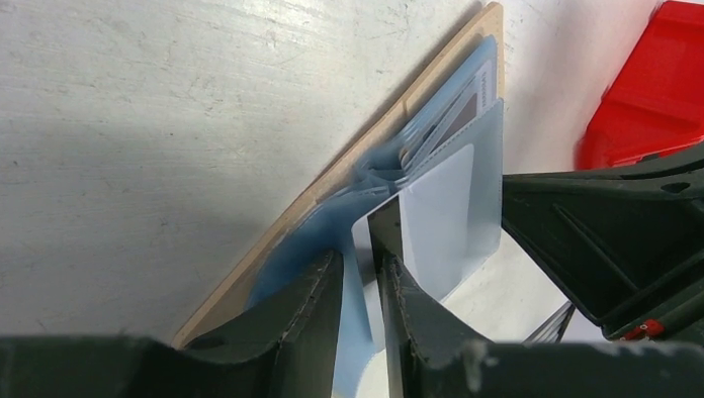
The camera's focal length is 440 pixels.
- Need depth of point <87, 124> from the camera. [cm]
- 8.4 centimetres
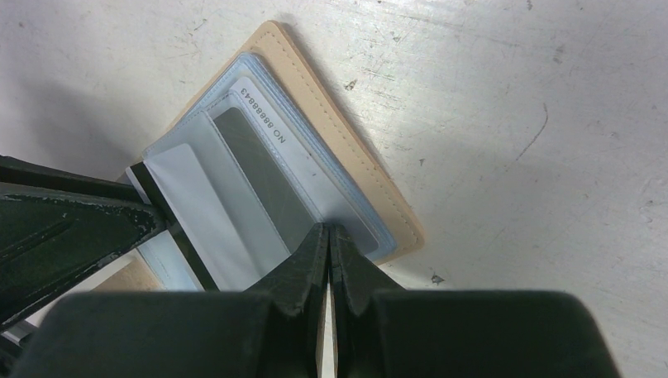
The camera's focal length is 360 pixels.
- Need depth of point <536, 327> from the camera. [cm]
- 3.1 centimetres
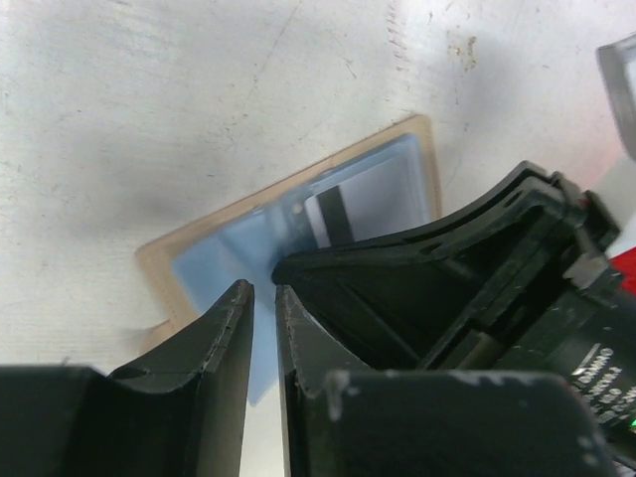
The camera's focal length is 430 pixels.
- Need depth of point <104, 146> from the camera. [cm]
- 16.1 centimetres
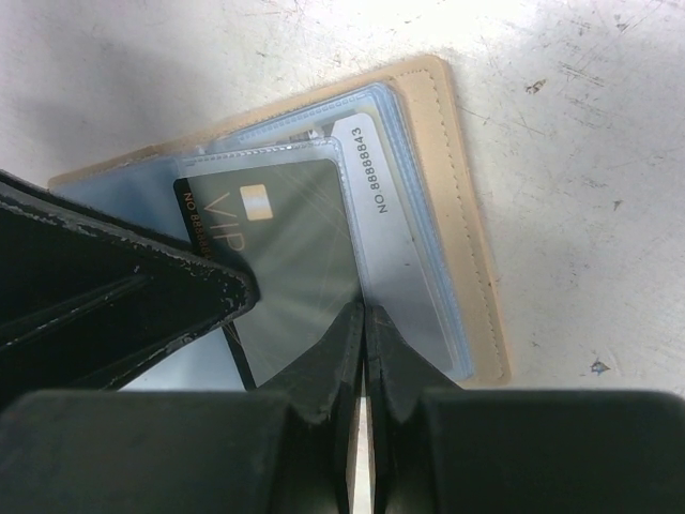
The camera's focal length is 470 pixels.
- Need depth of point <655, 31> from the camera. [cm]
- 10.4 centimetres
